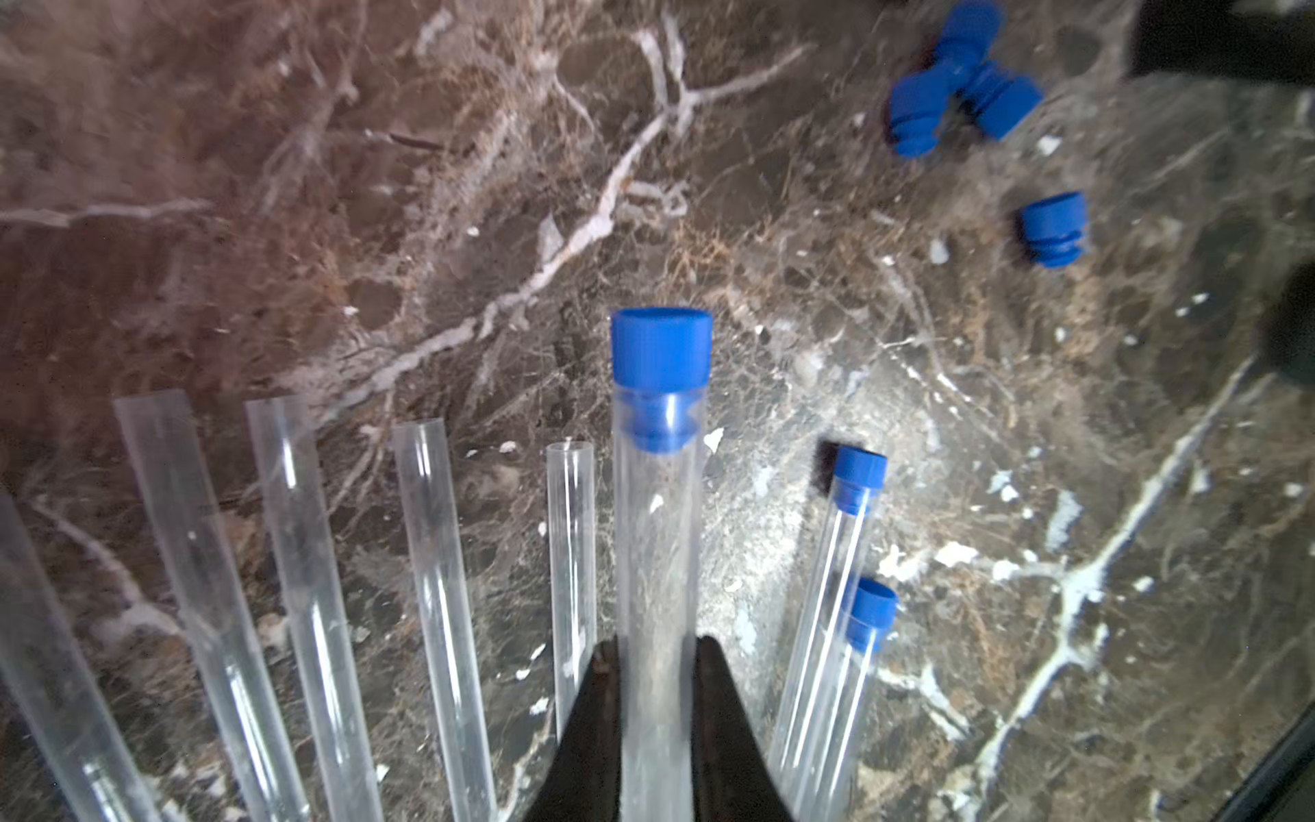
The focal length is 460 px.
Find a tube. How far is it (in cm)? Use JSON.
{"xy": [157, 423], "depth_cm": 14.7}
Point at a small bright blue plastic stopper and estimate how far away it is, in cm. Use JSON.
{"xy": [860, 466], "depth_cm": 15.0}
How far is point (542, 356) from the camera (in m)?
0.15
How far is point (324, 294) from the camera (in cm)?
14.7
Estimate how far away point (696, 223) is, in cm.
15.3
